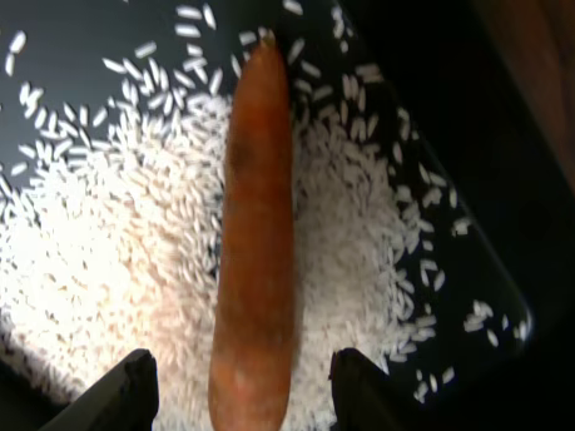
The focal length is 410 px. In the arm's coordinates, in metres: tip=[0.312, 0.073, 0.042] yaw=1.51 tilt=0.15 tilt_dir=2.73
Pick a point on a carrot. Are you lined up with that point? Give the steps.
Carrot: pixel (256, 308)
Where the gripper would land: (233, 314)
Gap right in the picture ≈ 0.007 m
Gap up in the picture ≈ 0.002 m
Picture right, in the arm's axes = (cos(yaw), sin(yaw)) = (cos(1.51), sin(1.51)) = (0.061, 0.998)
Picture up, in the arm's axes = (-sin(yaw), cos(yaw)) = (-0.998, 0.061)
Move = gap right × picture right + gap up × picture up = 0.007 × (0.061, 0.998) + 0.002 × (-0.998, 0.061) = (-0.002, 0.007) m
Goal = tip + move = (0.312, 0.073) + (-0.002, 0.007) = (0.310, 0.080) m
Length of the move = √((-0.002)² + 0.007²) = 0.007 m
Lined up (within 0.02 m)? 0.007 < 0.02, so yes
